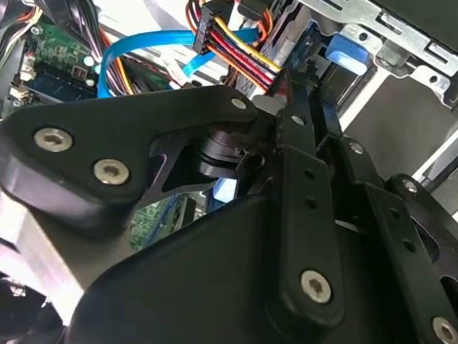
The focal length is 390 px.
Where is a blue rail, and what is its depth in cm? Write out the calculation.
Position in the image: (346, 53)
Edge pixels: (329, 44), (368, 64)
Size in pixels = sqrt((368 - 329)^2 + (64 - 44)^2) = 44 px
Real size: about 1.7 cm
Distance = focal length * real size / size in pixels = 390 * 1.7 / 44 = 15.1 cm
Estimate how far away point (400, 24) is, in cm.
13.4
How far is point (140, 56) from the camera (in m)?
0.28
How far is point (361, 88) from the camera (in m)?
0.17
